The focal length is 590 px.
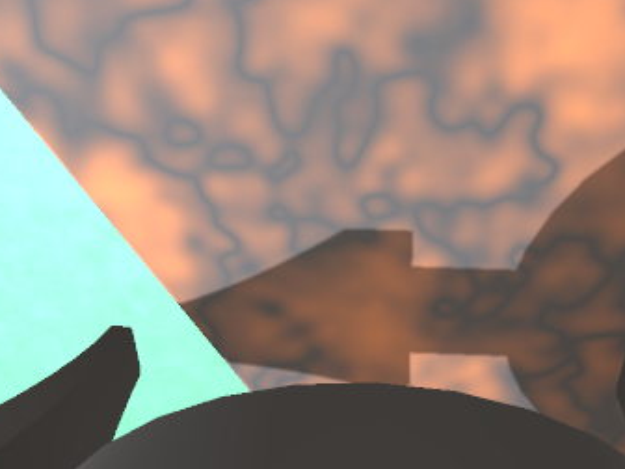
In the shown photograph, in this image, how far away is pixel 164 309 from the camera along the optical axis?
1.238 m

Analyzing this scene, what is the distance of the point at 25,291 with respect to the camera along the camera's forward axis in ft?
4.104

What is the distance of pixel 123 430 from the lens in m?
1.439

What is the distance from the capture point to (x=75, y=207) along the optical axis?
44.68 inches

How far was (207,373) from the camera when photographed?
1.316m

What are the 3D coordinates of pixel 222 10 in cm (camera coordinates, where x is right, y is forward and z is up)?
(-1.3, 8.9, 3.3)

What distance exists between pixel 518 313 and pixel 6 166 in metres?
1.161

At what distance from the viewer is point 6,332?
1.314 m

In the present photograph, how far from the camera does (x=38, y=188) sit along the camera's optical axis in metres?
1.123

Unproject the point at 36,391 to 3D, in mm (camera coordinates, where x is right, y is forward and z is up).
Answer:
(-43, 97, -25)

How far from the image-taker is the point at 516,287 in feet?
0.354

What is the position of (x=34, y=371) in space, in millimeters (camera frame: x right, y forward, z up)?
(-610, 1366, -302)

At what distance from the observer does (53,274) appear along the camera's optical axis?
122.1cm
